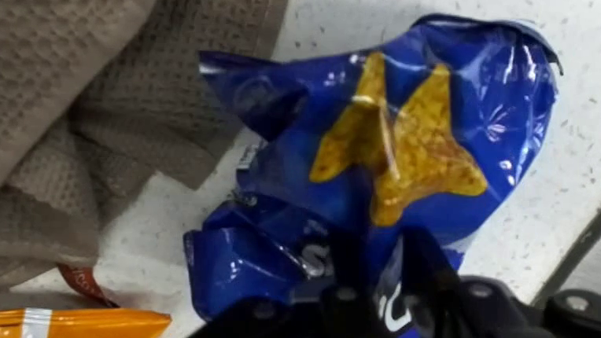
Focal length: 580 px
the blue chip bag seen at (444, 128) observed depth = 14.4 cm.
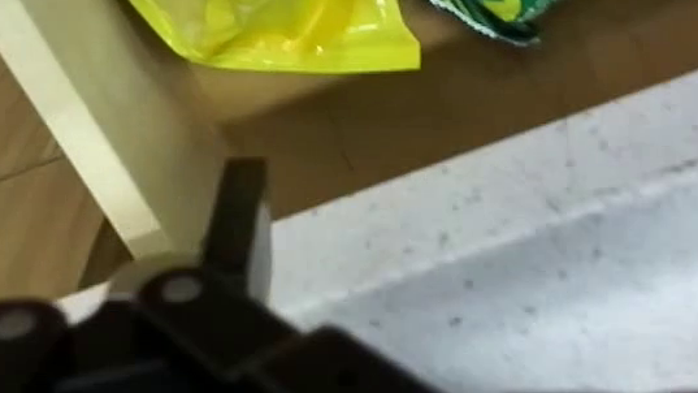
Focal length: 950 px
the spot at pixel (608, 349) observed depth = 22.8 cm.
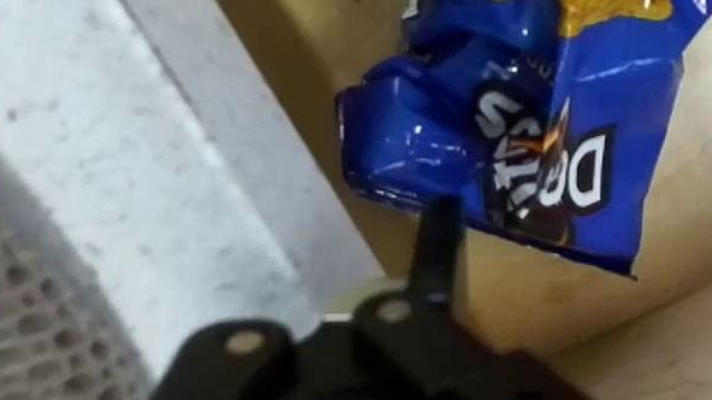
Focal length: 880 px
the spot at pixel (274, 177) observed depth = 16.9 cm.
